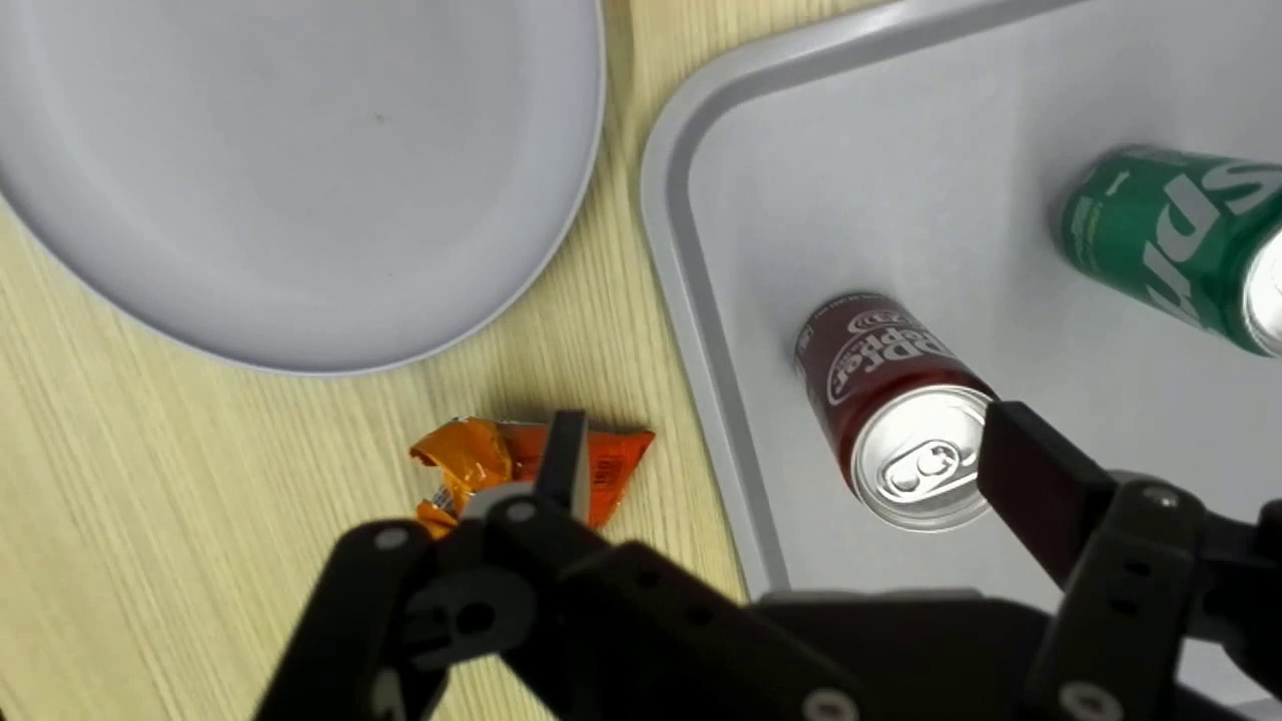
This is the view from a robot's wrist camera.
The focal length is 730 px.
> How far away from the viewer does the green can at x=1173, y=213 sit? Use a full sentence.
The estimated depth of the green can at x=1173, y=213 from the camera is 24.4cm.
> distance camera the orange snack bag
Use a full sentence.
Looking through the camera, the orange snack bag is about 30.4cm away.
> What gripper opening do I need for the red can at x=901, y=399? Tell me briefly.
The red can at x=901, y=399 is approximately 5.2cm in width.
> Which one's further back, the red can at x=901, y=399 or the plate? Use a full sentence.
Of the red can at x=901, y=399 and the plate, the more distant from the viewpoint is the plate.
